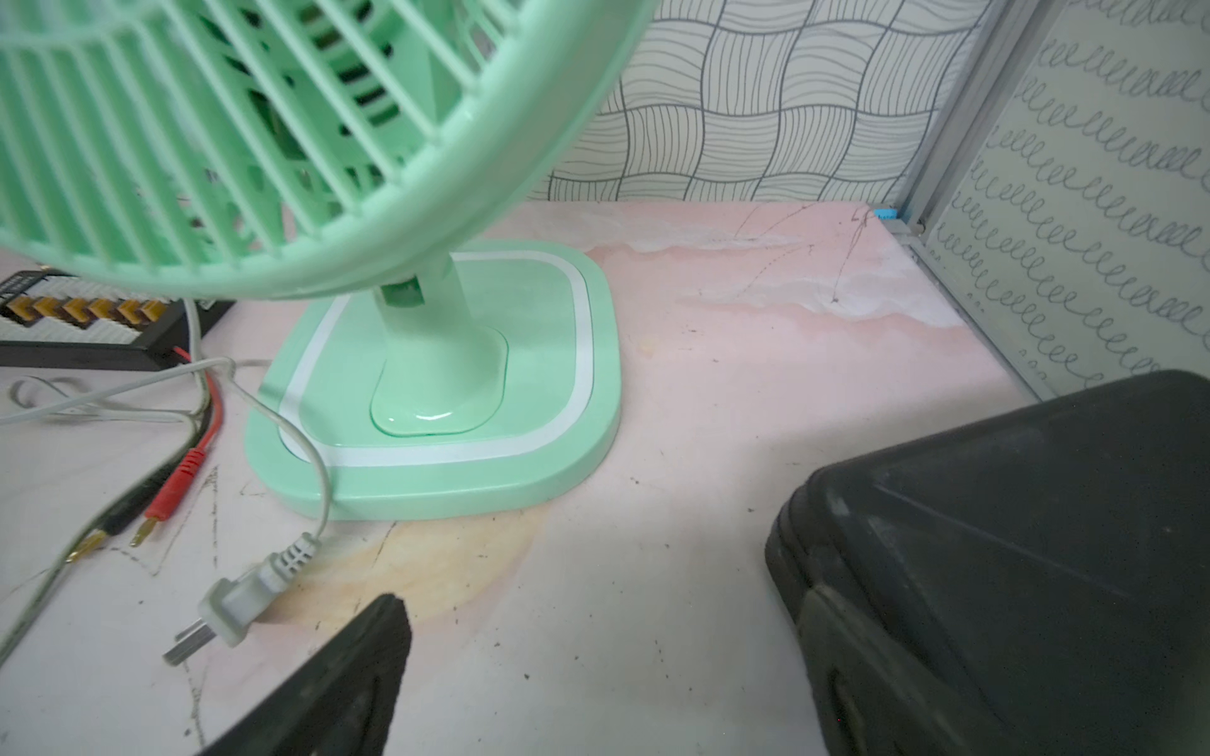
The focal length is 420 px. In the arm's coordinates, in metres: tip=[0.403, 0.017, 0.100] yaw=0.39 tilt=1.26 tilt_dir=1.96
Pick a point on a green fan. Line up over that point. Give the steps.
Green fan: pixel (241, 148)
Going straight down, the gripper lands at: (597, 696)
Gap right in the picture ≈ -0.064 m
Gap up in the picture ≈ 0.044 m
Picture right, in the arm's axes = (cos(yaw), sin(yaw)) = (cos(0.39), sin(0.39)) = (0.925, 0.380)
Picture up, in the arm's axes = (-sin(yaw), cos(yaw)) = (-0.380, 0.925)
Move = gap right · picture right + gap up · picture up = -0.064 · (0.925, 0.380) + 0.044 · (-0.380, 0.925) = (-0.076, 0.016) m
Goal = tip + move = (0.403, 0.017) + (-0.076, 0.016) = (0.327, 0.033) m
Distance to move = √((-0.076)² + 0.016²) = 0.078 m
Already lined up (within 0.02 m)? 0.078 ≥ 0.02, so no
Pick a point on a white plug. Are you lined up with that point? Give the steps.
White plug: pixel (237, 602)
Going straight down, the gripper lands at: (597, 696)
Gap right in the picture ≈ -0.132 m
Gap up in the picture ≈ 0.020 m
Picture right, in the arm's axes = (cos(yaw), sin(yaw)) = (cos(0.39), sin(0.39)) = (0.925, 0.380)
Picture up, in the arm's axes = (-sin(yaw), cos(yaw)) = (-0.380, 0.925)
Move = gap right · picture right + gap up · picture up = -0.132 · (0.925, 0.380) + 0.020 · (-0.380, 0.925) = (-0.130, -0.032) m
Goal = tip + move = (0.403, 0.017) + (-0.130, -0.032) = (0.273, -0.015) m
Distance to move = √((-0.130)² + (-0.032)²) = 0.134 m
Lined up (within 0.02 m)? 0.134 ≥ 0.02, so no
